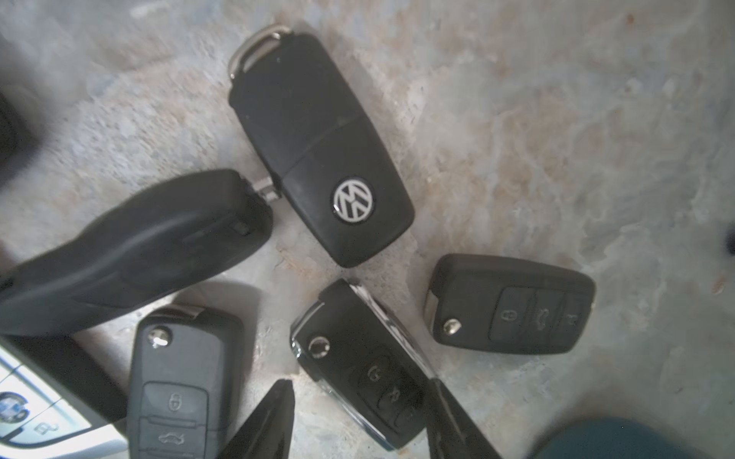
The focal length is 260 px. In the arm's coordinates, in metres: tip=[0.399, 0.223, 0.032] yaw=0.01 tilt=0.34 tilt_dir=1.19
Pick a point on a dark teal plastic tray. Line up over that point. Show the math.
Dark teal plastic tray: pixel (620, 441)
Going straight down, the gripper lands at: (358, 389)
Error right in the image ≈ 0.119 m
Error up in the image ≈ -0.034 m
Image right, in the arm's axes = (cos(yaw), sin(yaw)) = (cos(0.01), sin(0.01)) = (1.000, 0.010)
Image up, in the arm's axes = (-sin(yaw), cos(yaw)) = (-0.010, 1.000)
Move = error right * image right + error up * image up = 0.119 * (1.000, 0.010) + (-0.034) * (-0.010, 1.000) = (0.119, -0.033) m
Goal = tip + move = (0.399, 0.223) + (0.119, -0.033) = (0.518, 0.190) m
Length of the move = sqrt(0.119^2 + (-0.033)^2) = 0.123 m
Already lined up (within 0.02 m)? 0.123 >= 0.02, so no
